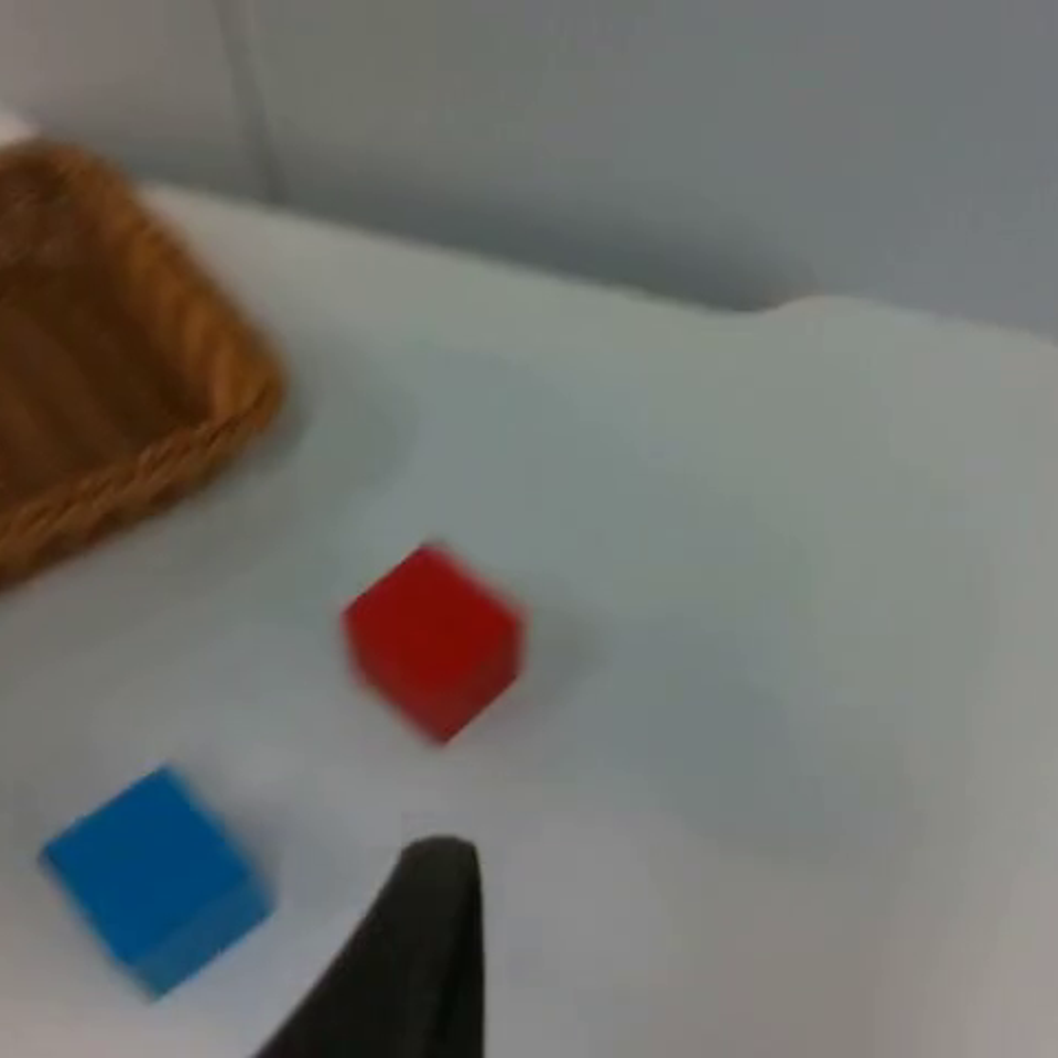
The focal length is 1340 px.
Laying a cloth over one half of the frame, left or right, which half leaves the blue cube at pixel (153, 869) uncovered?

right

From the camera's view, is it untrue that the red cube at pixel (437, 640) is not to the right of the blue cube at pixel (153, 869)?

yes

